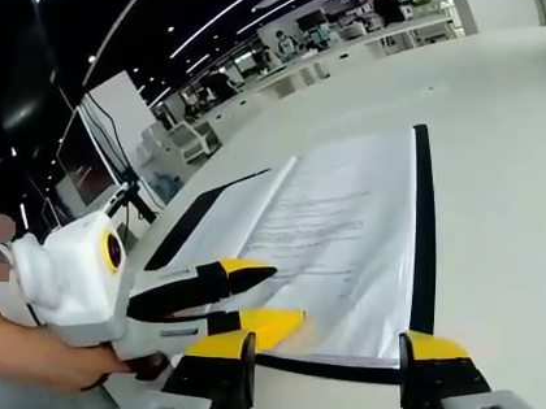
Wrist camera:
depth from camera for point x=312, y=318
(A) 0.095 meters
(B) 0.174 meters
B
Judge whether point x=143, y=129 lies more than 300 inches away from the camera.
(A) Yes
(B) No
B
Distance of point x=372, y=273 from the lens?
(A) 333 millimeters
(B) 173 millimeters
B
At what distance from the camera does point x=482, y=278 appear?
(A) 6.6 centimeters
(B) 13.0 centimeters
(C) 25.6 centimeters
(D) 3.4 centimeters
B
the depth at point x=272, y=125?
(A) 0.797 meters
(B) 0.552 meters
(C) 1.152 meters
A
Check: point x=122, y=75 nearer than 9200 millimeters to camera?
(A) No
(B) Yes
B
